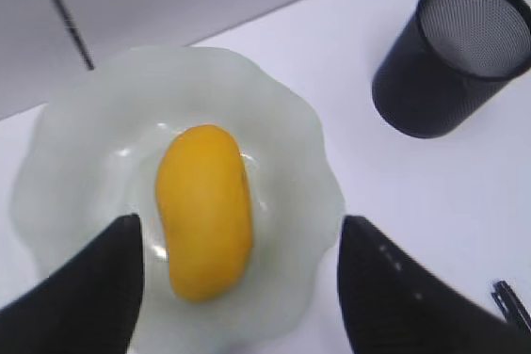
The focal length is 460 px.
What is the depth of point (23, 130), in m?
0.373
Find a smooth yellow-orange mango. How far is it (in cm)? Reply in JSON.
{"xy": [203, 211], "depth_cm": 30.3}
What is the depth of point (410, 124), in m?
0.372
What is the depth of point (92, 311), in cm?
8.3
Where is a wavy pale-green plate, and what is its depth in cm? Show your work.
Pixel: (69, 151)
Opposite edges: (55, 96), (313, 300)
Size in pixels = √((313 - 55)² + (300 - 96)²) = 329 px
True size ≈ 22.0 cm
Depth = focal length · true size / size in pixels = 460 · 22.0 / 329 = 30.8 cm
